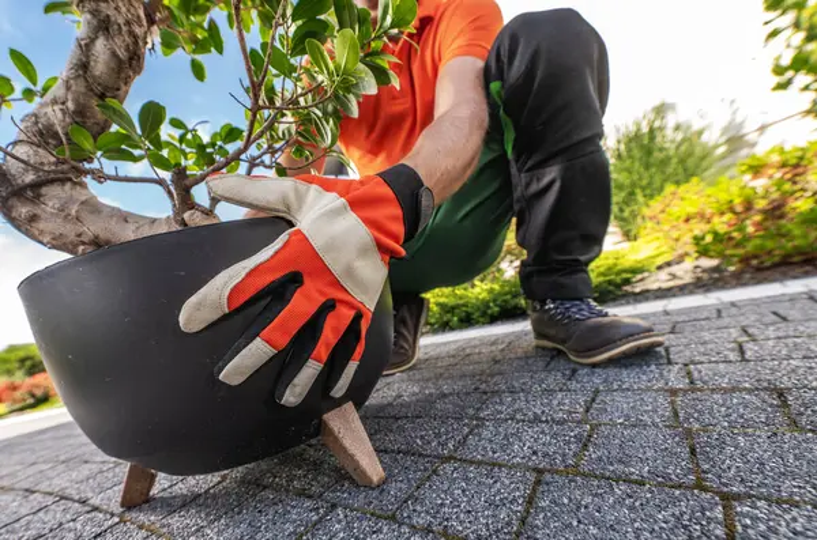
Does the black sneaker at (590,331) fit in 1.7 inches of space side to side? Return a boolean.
False
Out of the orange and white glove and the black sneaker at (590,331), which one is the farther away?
The black sneaker.
